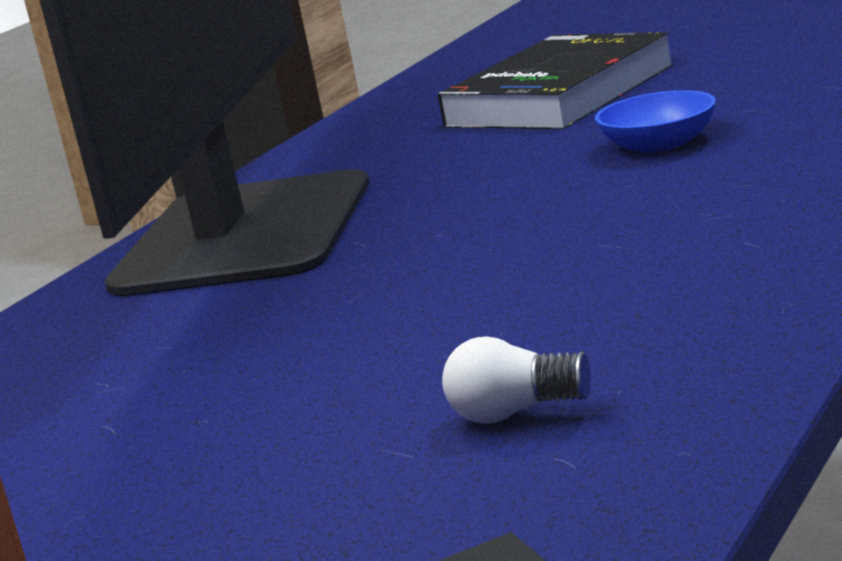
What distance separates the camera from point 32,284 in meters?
3.65

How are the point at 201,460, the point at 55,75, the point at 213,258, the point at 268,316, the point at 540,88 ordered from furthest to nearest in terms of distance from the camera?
1. the point at 55,75
2. the point at 540,88
3. the point at 213,258
4. the point at 268,316
5. the point at 201,460

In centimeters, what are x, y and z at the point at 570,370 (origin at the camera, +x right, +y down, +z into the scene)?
(7.8, 4.7, 87.9)

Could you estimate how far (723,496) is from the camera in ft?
2.58

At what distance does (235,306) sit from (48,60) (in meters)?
2.84

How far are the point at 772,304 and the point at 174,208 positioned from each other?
57.4cm

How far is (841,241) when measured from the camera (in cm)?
106.1

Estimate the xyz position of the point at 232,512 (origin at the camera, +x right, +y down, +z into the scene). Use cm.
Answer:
(-9.7, 11.9, 86.7)

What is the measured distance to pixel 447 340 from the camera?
1.03 meters

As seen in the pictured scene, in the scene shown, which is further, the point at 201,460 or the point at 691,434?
the point at 201,460

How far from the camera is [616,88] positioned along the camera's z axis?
1483 millimetres

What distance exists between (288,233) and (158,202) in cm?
221.8

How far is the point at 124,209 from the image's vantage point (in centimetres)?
106.1

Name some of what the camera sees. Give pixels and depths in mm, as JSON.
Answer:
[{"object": "book", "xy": [555, 81], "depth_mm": 1453}, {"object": "bulb", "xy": [510, 379], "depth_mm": 883}]

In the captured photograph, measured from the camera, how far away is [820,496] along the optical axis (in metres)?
2.17

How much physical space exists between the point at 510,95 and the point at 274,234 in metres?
0.29

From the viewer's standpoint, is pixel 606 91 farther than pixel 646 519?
Yes

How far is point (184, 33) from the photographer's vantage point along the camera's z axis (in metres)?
1.21
